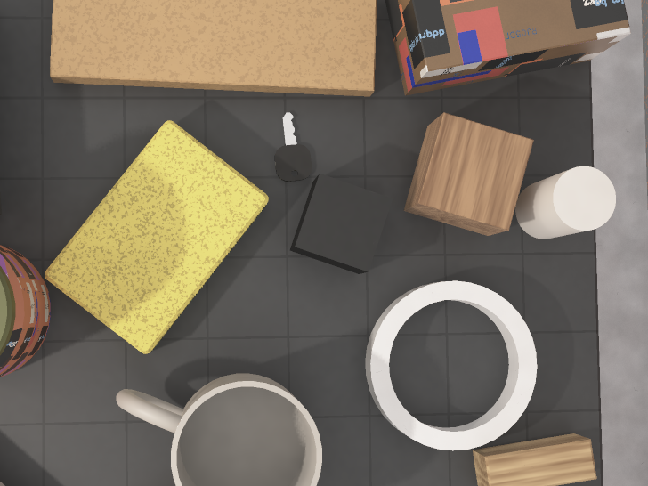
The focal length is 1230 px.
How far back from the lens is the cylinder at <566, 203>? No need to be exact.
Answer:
~26 inches
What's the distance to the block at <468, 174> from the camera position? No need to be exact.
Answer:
~27 inches
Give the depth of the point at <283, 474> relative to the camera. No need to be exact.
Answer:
~28 inches
